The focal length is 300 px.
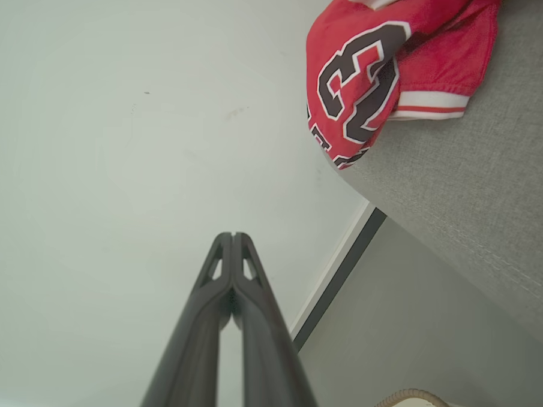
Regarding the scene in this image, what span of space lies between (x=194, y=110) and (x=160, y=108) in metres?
0.064

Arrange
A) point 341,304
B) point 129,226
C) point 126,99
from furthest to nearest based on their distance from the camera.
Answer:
point 341,304
point 129,226
point 126,99

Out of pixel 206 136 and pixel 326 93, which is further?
pixel 206 136

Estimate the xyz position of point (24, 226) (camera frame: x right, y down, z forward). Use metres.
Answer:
(-0.537, 0.047, 0.563)

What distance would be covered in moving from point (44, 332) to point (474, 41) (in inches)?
38.67

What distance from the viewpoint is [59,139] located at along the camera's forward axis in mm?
518

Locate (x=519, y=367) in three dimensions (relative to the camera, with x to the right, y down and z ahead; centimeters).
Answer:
(35.0, 23.1, 42.1)

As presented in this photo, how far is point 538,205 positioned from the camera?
16.5cm

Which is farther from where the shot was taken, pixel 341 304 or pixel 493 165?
pixel 341 304

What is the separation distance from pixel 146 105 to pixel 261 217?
33.4 centimetres

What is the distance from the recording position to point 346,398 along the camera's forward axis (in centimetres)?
67.5

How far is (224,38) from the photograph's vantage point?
20.46 inches

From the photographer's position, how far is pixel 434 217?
0.793ft

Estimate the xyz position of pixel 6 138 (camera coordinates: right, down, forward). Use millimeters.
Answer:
(-502, -127, 493)

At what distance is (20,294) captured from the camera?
62.1 centimetres

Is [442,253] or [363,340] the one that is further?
[363,340]

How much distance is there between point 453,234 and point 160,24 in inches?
20.83

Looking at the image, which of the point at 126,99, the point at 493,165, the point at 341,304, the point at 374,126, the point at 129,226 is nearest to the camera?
the point at 493,165

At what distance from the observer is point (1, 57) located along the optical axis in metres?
0.446

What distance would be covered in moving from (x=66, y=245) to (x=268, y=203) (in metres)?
0.468

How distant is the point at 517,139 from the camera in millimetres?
176

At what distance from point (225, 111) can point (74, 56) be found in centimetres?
27.8

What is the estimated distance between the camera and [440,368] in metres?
0.520
